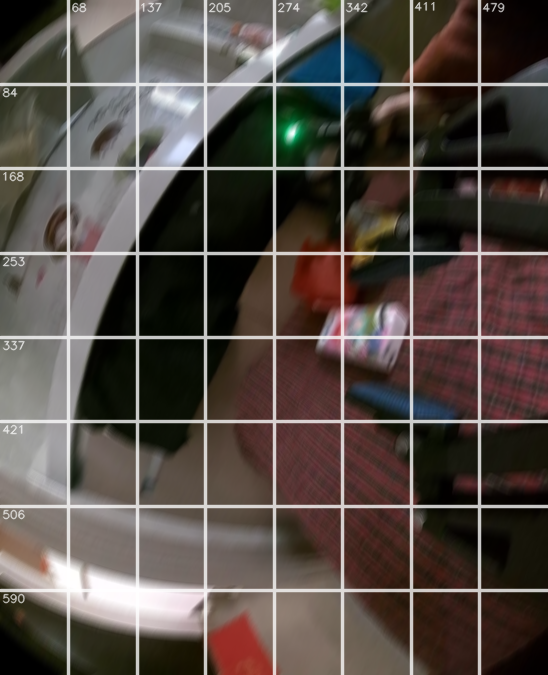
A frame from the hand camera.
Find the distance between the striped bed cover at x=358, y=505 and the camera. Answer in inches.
7.2 inches

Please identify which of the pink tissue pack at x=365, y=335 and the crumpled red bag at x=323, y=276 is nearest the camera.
the pink tissue pack

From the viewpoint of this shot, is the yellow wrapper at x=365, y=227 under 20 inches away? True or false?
true

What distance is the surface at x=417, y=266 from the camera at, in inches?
3.2 inches

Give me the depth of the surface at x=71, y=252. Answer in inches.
26.5 inches

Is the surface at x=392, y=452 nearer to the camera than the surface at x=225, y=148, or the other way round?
the surface at x=392, y=452

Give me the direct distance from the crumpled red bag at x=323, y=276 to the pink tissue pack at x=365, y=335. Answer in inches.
3.9 inches

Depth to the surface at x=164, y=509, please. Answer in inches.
16.9 inches

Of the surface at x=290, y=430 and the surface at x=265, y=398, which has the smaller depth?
the surface at x=290, y=430

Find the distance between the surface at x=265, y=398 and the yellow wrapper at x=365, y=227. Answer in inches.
10.5 inches

